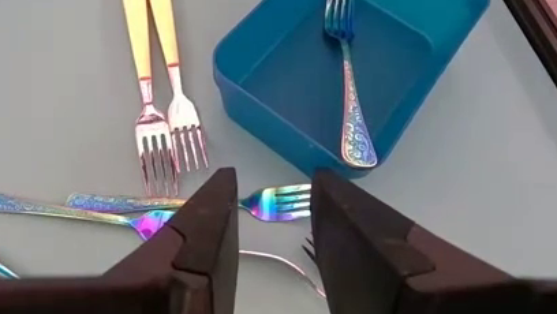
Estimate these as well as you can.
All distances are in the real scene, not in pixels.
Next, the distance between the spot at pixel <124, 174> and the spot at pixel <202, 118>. approx. 7.1 centimetres
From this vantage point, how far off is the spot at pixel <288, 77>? approx. 35.4 centimetres
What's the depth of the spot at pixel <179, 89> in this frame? approx. 33.4 centimetres
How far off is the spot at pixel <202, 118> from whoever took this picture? approx. 33.4 centimetres
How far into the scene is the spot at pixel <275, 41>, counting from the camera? approx. 35.3 centimetres
